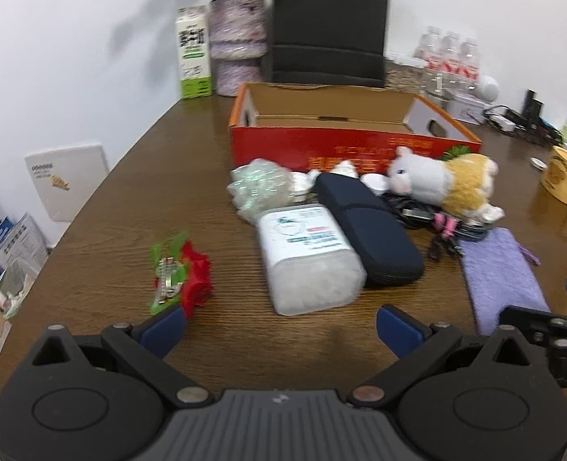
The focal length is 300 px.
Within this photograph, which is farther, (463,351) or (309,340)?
(309,340)

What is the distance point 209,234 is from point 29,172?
1.16 m

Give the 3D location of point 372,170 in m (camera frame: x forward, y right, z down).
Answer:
(0.357, 0.111, -0.075)

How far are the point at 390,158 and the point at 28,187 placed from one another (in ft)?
4.50

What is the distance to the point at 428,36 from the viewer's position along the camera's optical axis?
1.962ft

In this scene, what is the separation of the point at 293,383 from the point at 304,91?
0.48 m

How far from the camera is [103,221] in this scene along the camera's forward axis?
30.5 centimetres

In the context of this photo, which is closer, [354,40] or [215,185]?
[215,185]

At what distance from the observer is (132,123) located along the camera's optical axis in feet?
2.65

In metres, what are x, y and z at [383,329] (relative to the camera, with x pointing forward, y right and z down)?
(0.129, 0.046, 0.046)

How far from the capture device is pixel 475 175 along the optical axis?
26.0cm

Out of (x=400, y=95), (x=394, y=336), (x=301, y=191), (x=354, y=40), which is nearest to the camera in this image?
(x=394, y=336)

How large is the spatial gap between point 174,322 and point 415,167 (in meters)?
0.28

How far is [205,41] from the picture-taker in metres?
0.59

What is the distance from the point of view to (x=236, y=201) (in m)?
0.29

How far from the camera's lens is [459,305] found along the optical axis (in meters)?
0.23

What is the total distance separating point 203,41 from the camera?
585mm

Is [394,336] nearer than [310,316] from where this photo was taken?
Yes

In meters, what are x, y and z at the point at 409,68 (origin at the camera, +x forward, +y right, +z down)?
(0.594, 0.298, -0.384)

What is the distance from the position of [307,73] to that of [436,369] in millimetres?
675

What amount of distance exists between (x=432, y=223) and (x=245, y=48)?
0.54 m

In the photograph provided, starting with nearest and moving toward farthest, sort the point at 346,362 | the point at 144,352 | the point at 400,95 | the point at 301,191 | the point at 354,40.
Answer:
the point at 144,352 → the point at 346,362 → the point at 301,191 → the point at 400,95 → the point at 354,40

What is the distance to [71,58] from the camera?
0.64 metres
